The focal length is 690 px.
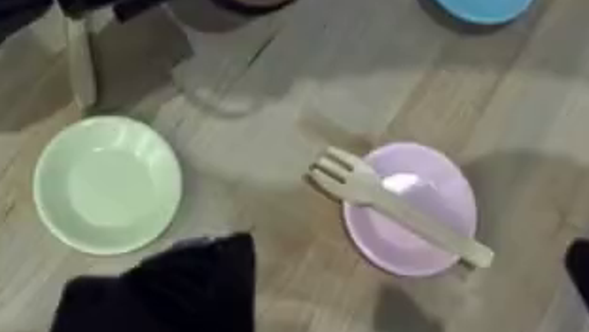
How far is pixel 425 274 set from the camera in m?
0.39

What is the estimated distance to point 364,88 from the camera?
1.418 feet

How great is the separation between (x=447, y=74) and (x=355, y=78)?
6.1 centimetres

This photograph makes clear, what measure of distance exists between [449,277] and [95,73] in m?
0.24

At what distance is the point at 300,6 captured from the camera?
443mm

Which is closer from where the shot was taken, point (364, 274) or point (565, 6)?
point (364, 274)

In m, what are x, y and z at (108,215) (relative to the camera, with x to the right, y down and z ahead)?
(-0.102, 0.027, 0.372)

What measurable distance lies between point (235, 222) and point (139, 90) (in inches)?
3.83

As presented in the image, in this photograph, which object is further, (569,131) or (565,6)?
(565,6)

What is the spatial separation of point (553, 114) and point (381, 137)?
11.7 centimetres

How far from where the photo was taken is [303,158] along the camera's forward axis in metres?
0.41

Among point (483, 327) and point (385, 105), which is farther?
point (385, 105)

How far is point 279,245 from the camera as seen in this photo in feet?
1.28

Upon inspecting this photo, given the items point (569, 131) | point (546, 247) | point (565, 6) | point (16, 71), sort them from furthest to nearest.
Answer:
point (565, 6), point (569, 131), point (546, 247), point (16, 71)

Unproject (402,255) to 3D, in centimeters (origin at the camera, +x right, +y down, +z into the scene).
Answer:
(6.1, 5.1, 39.3)

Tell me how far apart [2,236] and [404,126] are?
9.52 inches

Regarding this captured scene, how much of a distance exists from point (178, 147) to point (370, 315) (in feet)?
0.48

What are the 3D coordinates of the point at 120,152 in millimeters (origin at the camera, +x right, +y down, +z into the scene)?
(-98, -7, 384)

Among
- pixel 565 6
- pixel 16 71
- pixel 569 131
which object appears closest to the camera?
pixel 16 71

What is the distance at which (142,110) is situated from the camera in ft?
1.31

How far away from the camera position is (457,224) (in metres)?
0.40

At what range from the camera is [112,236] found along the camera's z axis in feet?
1.20

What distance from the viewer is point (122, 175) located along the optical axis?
1.249 feet
